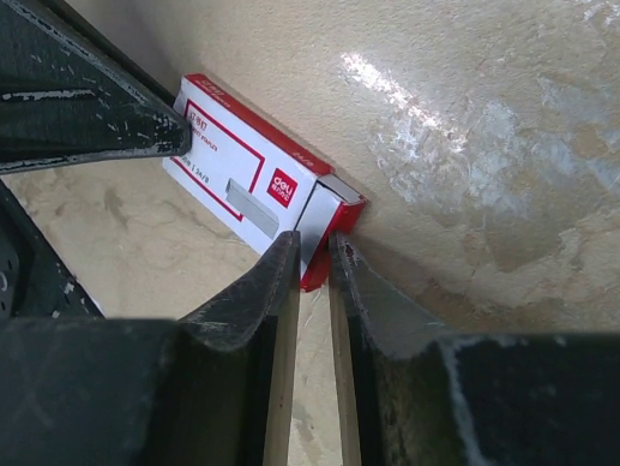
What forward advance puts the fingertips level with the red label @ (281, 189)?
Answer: 1.5 cm
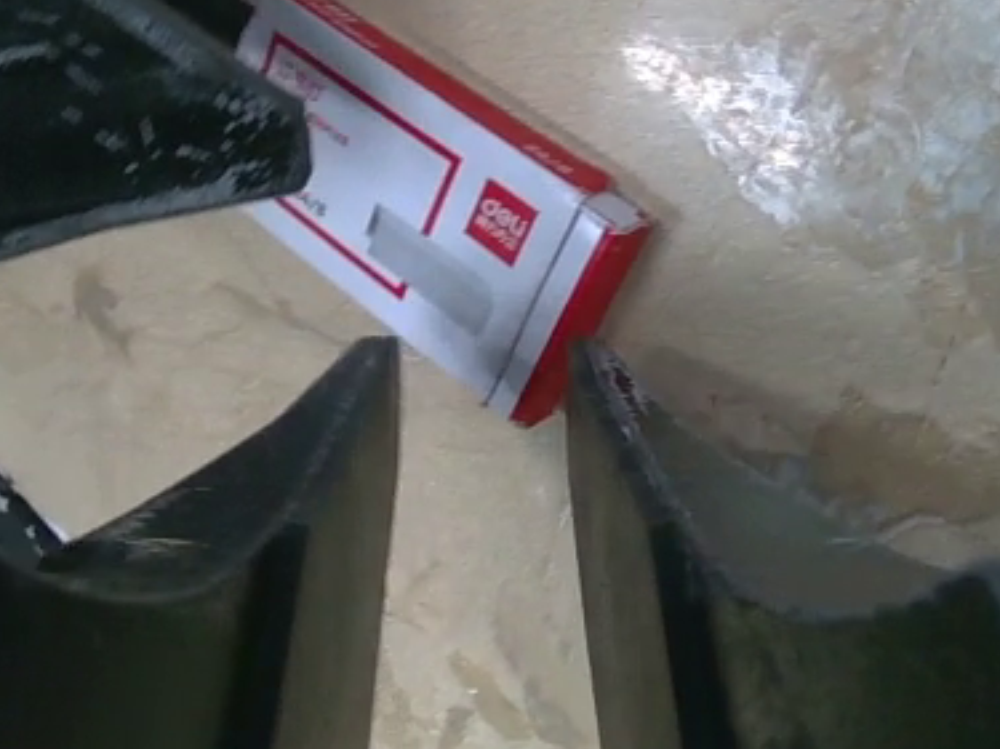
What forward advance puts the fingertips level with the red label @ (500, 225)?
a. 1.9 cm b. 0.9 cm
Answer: a. 1.9 cm
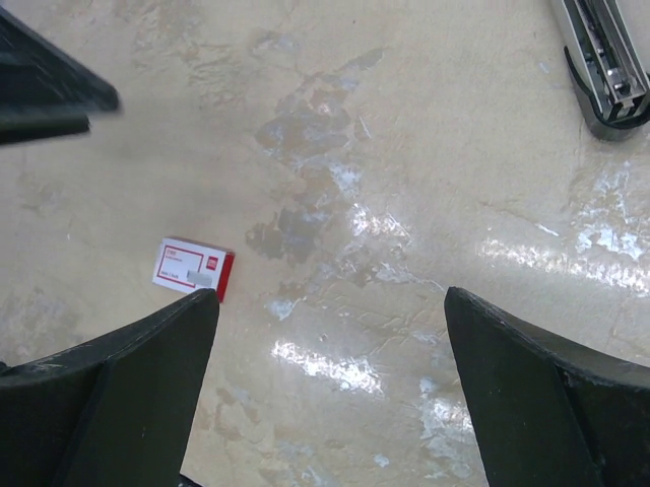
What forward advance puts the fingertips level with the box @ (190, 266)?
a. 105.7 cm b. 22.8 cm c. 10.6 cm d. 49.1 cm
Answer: c. 10.6 cm
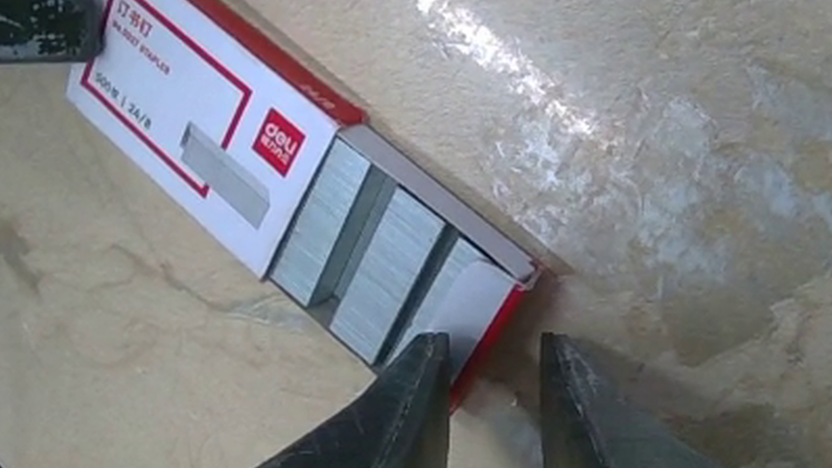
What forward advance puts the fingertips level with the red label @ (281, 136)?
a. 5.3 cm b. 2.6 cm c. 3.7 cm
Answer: c. 3.7 cm
